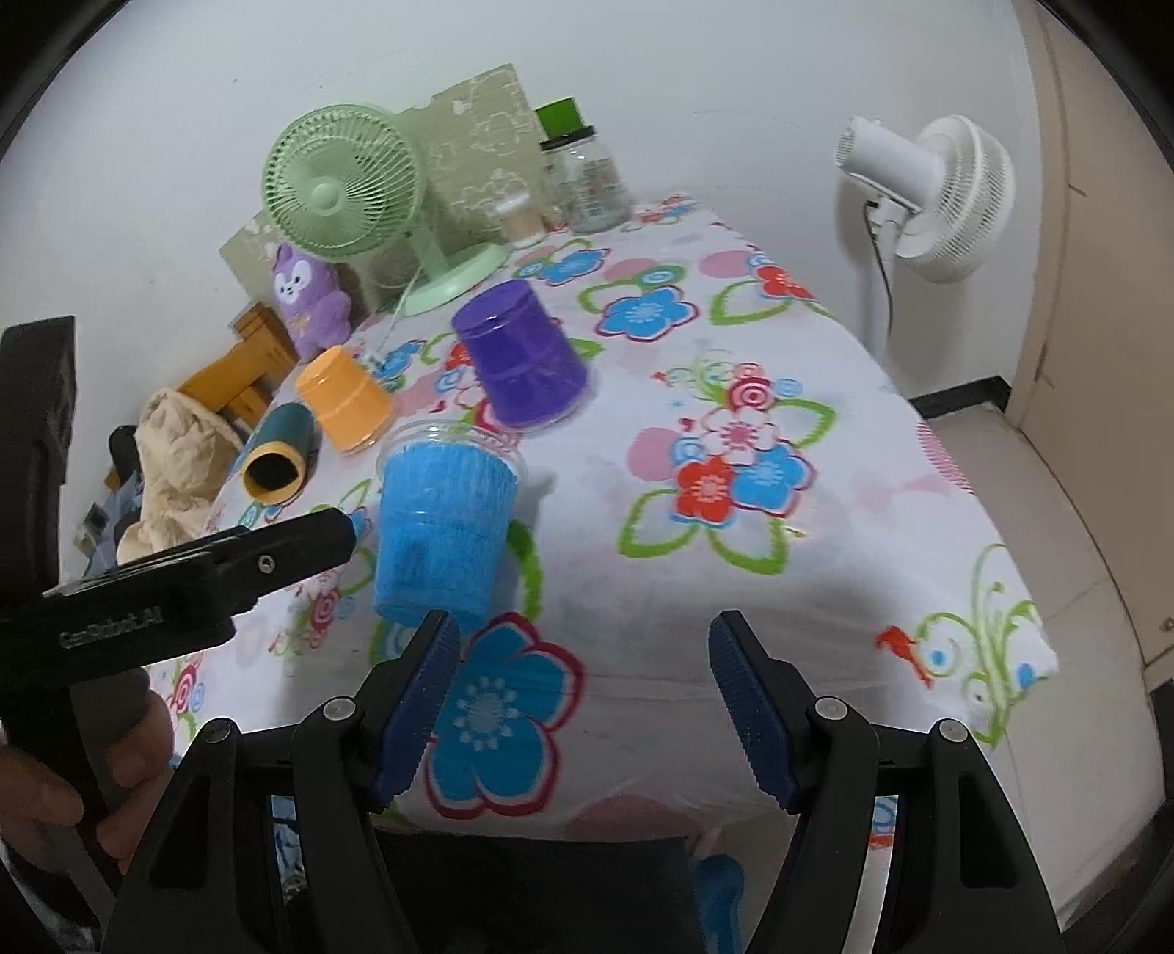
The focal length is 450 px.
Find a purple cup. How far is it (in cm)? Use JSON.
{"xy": [532, 372], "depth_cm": 25.2}
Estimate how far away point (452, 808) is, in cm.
15.2
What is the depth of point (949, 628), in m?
0.126
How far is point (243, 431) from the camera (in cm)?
81.6
